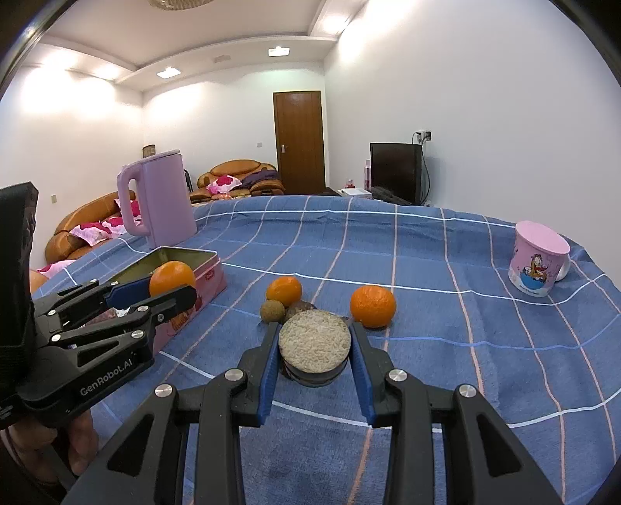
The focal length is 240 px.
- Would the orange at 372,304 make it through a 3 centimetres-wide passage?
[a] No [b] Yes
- [a]
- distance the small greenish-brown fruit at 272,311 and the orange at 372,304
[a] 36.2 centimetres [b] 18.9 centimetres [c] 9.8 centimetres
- [c]
